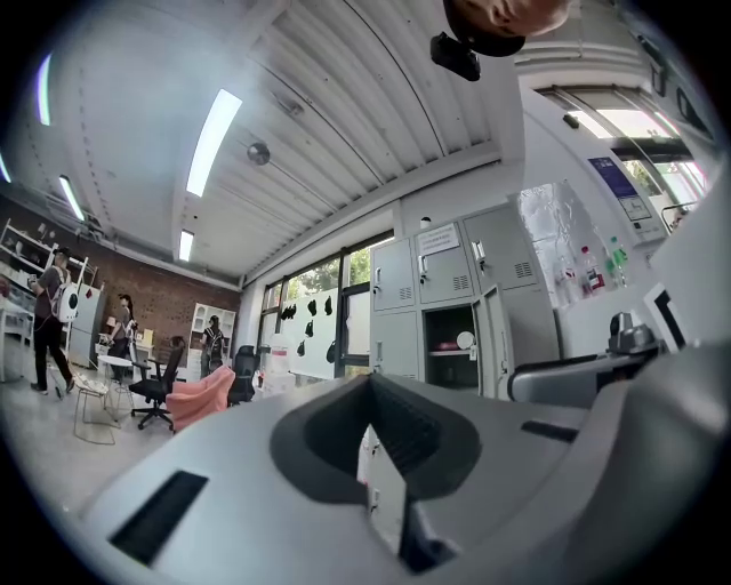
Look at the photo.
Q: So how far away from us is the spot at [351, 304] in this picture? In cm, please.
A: 216.0
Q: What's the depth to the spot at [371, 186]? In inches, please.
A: 71.7
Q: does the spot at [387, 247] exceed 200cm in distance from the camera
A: no
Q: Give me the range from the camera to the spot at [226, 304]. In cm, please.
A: 368.5
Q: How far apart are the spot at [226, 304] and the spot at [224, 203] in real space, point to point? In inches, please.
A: 113.7
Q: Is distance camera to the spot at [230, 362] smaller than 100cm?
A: no
